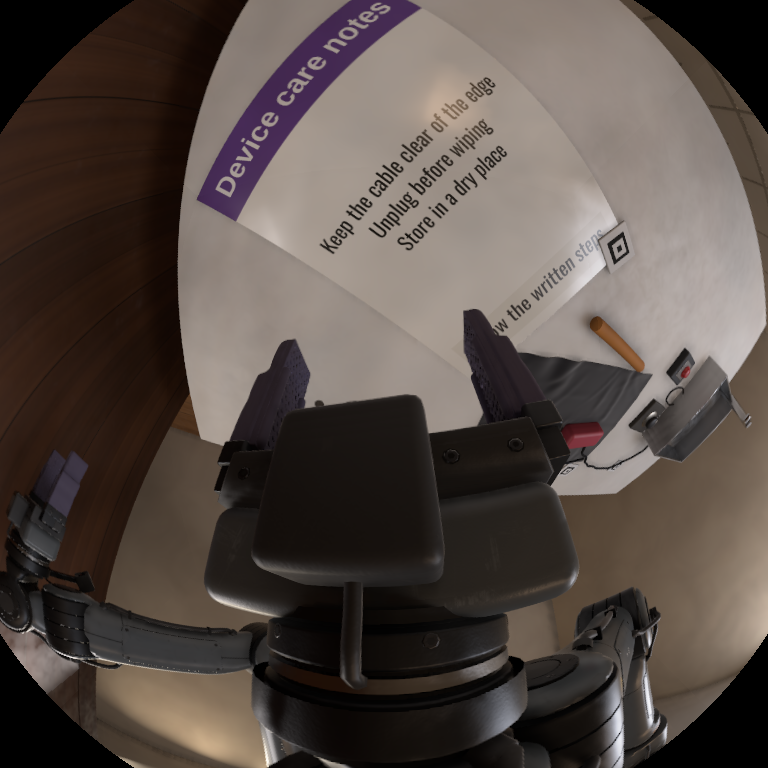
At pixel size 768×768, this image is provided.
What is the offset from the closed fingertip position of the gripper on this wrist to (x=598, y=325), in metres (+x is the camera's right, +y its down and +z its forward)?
(0.355, -0.073, 0.195)

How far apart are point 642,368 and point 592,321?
0.214m

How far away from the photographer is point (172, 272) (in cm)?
52.2

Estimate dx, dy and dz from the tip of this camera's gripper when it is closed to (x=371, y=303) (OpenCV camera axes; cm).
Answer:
(-1.5, -8.4, 19.9)

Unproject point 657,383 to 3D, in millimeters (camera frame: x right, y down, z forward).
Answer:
(721, -1, 473)

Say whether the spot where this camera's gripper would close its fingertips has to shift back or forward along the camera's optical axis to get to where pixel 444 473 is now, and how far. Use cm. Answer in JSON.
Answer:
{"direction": "back", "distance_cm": 9.2}

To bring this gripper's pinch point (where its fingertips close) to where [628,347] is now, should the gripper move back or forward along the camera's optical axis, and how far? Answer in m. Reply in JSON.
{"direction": "forward", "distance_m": 0.219}

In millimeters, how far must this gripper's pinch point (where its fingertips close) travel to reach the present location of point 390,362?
271

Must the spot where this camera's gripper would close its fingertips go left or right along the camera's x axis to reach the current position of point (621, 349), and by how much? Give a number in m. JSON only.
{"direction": "right", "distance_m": 0.439}

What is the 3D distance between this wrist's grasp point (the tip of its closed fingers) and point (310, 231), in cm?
22.3

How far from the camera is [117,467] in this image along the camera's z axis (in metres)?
0.423

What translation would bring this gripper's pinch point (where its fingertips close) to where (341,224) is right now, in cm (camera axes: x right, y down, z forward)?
(-4.8, -16.3, 12.7)

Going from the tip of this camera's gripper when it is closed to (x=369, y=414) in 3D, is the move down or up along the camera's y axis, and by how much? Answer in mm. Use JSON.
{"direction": "down", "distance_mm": 29}

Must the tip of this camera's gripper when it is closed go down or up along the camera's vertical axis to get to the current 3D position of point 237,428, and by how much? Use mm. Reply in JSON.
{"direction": "down", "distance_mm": 42}

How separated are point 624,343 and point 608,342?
0.048 meters

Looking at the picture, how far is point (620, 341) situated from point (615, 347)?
0.015 meters

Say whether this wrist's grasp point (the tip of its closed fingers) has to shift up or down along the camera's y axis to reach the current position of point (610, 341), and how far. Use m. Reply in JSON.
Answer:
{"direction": "up", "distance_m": 0.051}

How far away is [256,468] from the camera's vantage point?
7.5 cm

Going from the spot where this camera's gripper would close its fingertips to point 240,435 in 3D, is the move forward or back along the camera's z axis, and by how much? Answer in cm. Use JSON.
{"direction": "back", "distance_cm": 5.7}

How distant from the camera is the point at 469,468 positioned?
64mm
